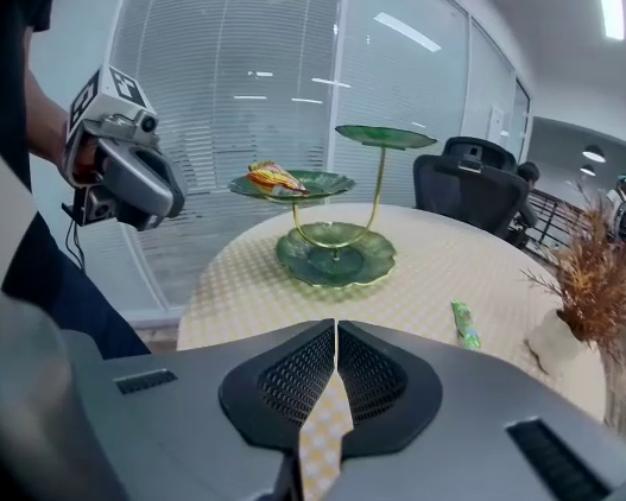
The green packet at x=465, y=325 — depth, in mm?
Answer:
213mm from the camera.
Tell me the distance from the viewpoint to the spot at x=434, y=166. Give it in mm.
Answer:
Looks like 645mm.
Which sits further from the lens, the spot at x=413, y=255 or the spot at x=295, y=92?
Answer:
That would be the spot at x=295, y=92.
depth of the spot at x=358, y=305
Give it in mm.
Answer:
The camera is 294mm from the spot at x=358, y=305.
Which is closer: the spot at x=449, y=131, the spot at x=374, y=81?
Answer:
Going with the spot at x=374, y=81.
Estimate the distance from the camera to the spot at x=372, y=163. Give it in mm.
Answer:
929mm from the camera.
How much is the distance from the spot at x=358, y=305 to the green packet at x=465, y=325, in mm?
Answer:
178mm
